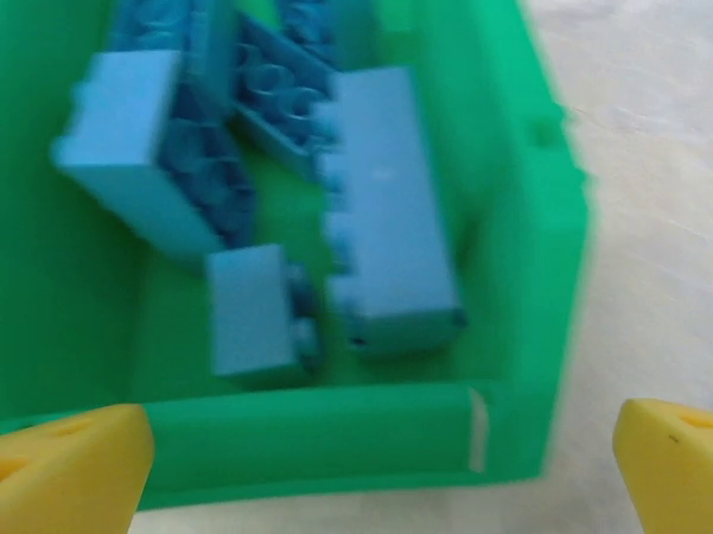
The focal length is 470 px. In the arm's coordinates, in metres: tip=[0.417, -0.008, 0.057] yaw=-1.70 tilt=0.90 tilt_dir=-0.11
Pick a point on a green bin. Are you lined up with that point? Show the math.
Green bin: at (103, 323)
Going straight down, the gripper lands at: (381, 427)
Error right in the picture ≈ -0.081 m
Error up in the picture ≈ 0.030 m
Picture right, in the arm's axes = (cos(yaw), sin(yaw)) = (cos(-1.70), sin(-1.70)) = (-0.129, -0.992)
Picture up, in the arm's axes = (-sin(yaw), cos(yaw)) = (0.992, -0.129)
Move = error right · picture right + error up · picture up = -0.081 · (-0.129, -0.992) + 0.030 · (0.992, -0.129) = (0.040, 0.076) m
Target = tip + move = (0.417, -0.008) + (0.040, 0.076) = (0.457, 0.068) m
Length of the move = √(0.040² + 0.076²) = 0.086 m
Lined up (within 0.02 m)? 0.086 ≥ 0.02, so no
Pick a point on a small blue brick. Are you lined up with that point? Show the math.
Small blue brick: at (146, 147)
Going straight down, the gripper lands at: (381, 427)
Error right in the picture ≈ -0.046 m
Error up in the picture ≈ 0.051 m
Picture right, in the arm's axes = (cos(yaw), sin(yaw)) = (cos(-1.70), sin(-1.70)) = (-0.129, -0.992)
Picture up, in the arm's axes = (-sin(yaw), cos(yaw)) = (0.992, -0.129)
Move = error right · picture right + error up · picture up = -0.046 · (-0.129, -0.992) + 0.051 · (0.992, -0.129) = (0.057, 0.039) m
Target = tip + move = (0.417, -0.008) + (0.057, 0.039) = (0.474, 0.031) m
Length of the move = √(0.057² + 0.039²) = 0.069 m
Lined up (within 0.02 m)? 0.069 ≥ 0.02, so no
